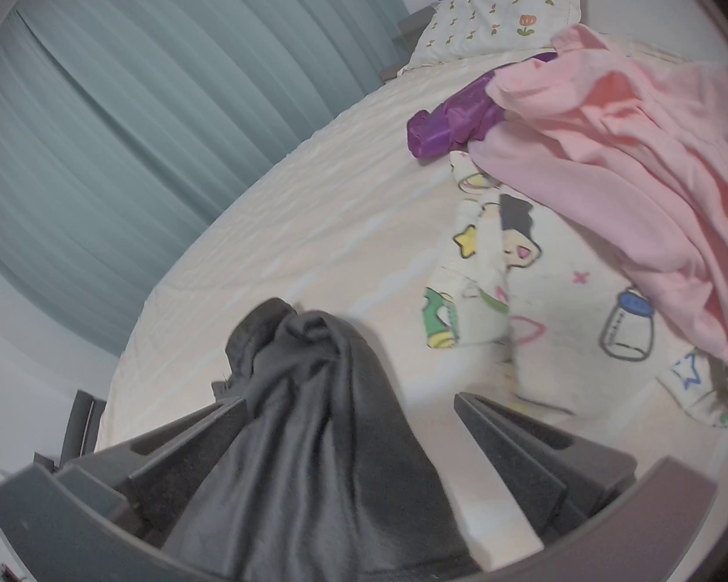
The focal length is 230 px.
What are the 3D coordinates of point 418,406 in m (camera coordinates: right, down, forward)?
(0.031, 0.063, 0.117)

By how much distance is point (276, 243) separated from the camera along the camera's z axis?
1.062ft

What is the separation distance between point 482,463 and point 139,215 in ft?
5.302

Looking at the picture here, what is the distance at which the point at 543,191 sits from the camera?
99 mm

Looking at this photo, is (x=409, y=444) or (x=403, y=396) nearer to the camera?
(x=409, y=444)

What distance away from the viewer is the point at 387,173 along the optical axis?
0.906 feet

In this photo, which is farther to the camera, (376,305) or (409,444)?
(376,305)

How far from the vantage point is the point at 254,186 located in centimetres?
75.3

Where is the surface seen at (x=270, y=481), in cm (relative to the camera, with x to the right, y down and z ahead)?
(-5.5, 11.7, 10.7)

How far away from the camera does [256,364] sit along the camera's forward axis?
140mm

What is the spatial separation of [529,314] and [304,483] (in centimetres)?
13.7

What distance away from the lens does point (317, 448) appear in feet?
0.365

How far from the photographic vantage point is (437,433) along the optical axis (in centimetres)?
10.4

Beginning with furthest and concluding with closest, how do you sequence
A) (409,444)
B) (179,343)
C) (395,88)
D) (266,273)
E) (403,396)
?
(395,88)
(179,343)
(266,273)
(403,396)
(409,444)

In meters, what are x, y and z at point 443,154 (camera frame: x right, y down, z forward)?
(0.093, -0.155, 0.231)

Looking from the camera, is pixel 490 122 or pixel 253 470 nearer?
pixel 253 470

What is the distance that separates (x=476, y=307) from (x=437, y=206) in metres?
0.119

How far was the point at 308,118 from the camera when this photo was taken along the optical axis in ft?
3.207

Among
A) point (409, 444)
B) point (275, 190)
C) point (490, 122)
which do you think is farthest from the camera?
point (275, 190)

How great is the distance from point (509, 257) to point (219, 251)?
0.575m

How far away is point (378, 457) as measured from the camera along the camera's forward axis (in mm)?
95

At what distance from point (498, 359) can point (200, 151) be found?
1.371 meters

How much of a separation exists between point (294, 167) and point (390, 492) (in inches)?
27.13
